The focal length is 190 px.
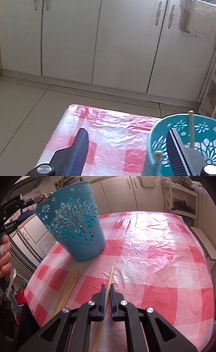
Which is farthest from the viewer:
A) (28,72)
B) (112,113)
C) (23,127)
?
(28,72)

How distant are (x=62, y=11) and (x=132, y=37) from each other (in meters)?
0.450

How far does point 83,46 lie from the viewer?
3.756 ft

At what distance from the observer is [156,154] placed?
14.8cm

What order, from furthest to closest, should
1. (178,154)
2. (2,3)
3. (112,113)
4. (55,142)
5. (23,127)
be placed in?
(2,3) → (23,127) → (112,113) → (55,142) → (178,154)

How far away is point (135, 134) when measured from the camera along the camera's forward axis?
38.7 cm

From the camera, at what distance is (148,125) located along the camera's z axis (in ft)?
1.368

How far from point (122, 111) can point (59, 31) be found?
63.7cm

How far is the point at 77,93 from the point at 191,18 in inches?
34.20

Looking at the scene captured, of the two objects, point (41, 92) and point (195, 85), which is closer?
point (195, 85)

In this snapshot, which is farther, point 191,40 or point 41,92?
point 41,92

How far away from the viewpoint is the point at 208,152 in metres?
0.206

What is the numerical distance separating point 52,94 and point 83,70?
0.272 metres

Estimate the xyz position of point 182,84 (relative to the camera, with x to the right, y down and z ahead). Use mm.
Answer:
(482, -24, 1161)

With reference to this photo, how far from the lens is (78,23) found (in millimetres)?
1080

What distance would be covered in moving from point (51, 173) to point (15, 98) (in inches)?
48.10

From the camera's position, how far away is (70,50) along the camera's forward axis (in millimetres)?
1168

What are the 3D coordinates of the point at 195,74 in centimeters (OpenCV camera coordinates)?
(55.5, -8.3, 111.3)

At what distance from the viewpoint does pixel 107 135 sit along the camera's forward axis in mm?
376

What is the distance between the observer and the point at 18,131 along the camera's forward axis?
91.0 centimetres

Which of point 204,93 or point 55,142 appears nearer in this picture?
point 55,142

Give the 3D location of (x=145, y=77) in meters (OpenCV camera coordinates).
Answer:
(0.240, -0.067, 1.181)

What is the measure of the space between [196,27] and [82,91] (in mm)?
846
